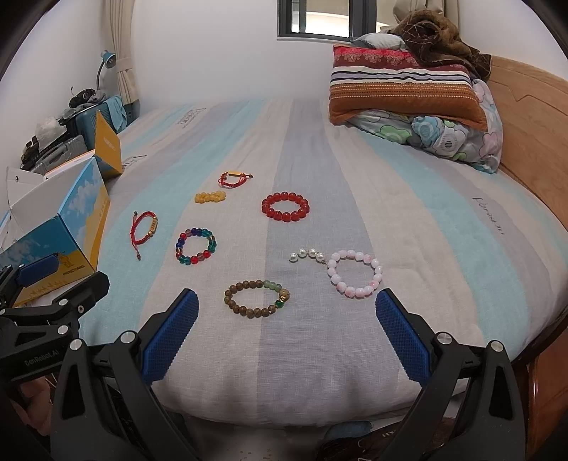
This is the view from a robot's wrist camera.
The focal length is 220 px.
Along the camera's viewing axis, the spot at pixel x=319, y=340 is 197 millimeters out.
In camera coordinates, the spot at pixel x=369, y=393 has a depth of 152 millimeters.
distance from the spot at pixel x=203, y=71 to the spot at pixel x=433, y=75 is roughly 1211 millimeters
